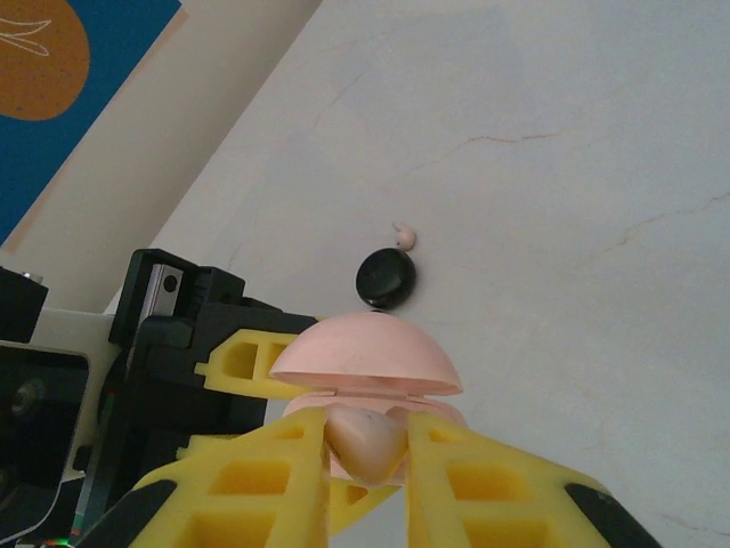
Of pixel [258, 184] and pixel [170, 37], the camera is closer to pixel [258, 184].
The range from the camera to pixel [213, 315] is 13.8 cm.
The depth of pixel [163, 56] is 62.9 cm.
